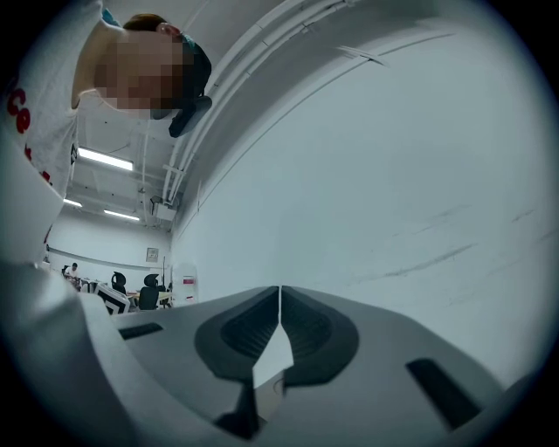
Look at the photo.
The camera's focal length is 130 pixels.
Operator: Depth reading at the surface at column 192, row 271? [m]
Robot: 1.272
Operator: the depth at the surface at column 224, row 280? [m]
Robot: 0.858
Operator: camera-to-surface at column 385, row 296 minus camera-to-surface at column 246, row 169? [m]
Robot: -0.645
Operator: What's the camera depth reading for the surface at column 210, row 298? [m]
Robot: 0.968
